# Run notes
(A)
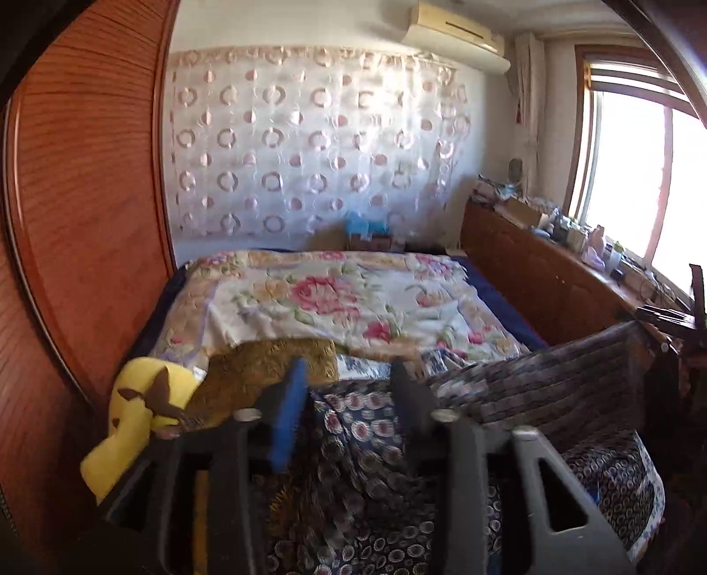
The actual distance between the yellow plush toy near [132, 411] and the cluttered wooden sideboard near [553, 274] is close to 179 cm.
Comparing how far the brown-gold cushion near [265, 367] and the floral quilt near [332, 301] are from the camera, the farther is the floral quilt.
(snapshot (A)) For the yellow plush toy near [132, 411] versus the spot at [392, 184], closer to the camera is the yellow plush toy near [132, 411].
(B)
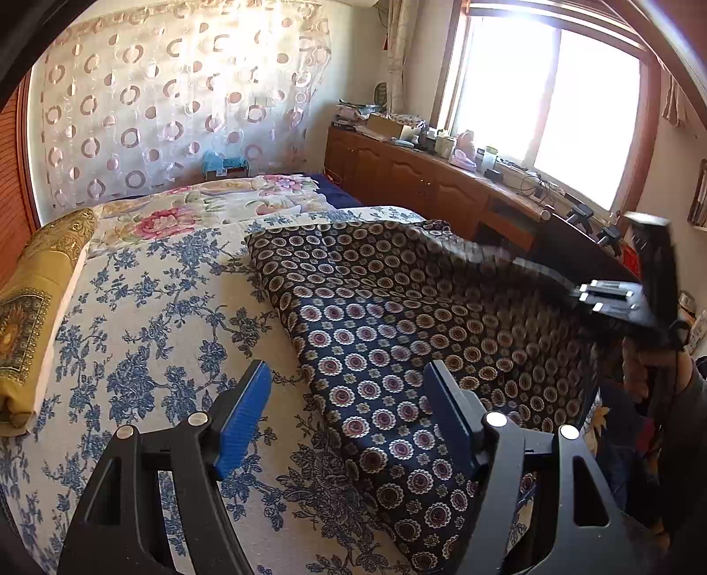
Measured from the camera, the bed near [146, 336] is 19 cm away.
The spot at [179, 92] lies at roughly 110 cm from the camera.
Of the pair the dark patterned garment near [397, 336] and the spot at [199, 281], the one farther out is the spot at [199, 281].
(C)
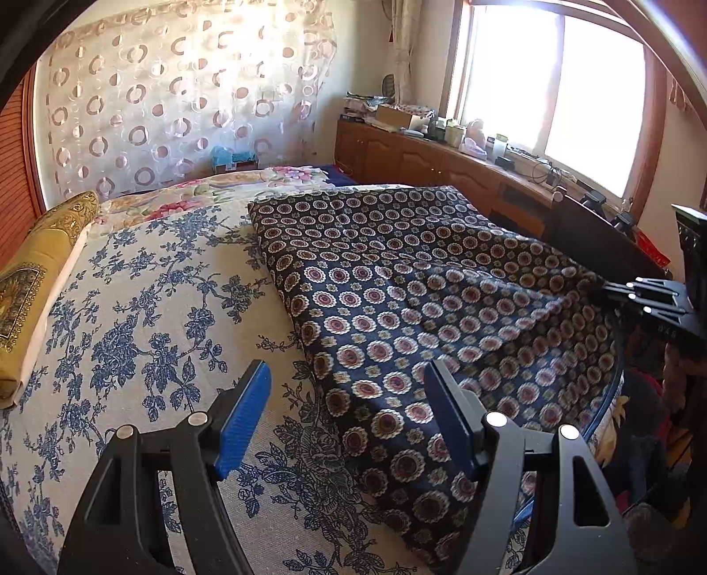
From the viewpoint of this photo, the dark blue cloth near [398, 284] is 22 cm away.
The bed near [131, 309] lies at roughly 17 cm from the camera.
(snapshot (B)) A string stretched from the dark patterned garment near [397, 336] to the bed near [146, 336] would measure 22 cm.
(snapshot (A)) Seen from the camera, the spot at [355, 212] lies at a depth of 185 cm.
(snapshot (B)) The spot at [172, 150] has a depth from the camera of 133 cm.
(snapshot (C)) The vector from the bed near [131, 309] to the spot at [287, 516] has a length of 19 cm.
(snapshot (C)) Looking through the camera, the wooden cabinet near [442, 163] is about 128 cm away.
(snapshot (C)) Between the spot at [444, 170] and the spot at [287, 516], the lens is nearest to the spot at [287, 516].
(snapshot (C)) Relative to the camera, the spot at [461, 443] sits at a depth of 7 cm.
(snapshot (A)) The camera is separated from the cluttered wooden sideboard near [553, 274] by 123 cm.
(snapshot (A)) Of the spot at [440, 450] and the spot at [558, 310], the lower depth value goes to the spot at [440, 450].
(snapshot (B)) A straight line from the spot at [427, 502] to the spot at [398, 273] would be 21 cm long.
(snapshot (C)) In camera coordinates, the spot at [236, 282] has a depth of 22 cm.
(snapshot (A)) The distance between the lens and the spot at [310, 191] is 173 cm.
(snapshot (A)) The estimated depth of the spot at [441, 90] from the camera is 145 cm.
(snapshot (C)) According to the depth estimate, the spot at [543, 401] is 14 cm from the camera.
